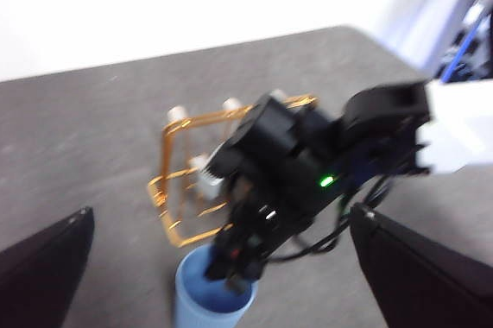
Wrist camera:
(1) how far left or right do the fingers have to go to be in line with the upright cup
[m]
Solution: I'd say 0.014 m left.
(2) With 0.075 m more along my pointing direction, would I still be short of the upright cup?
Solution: yes
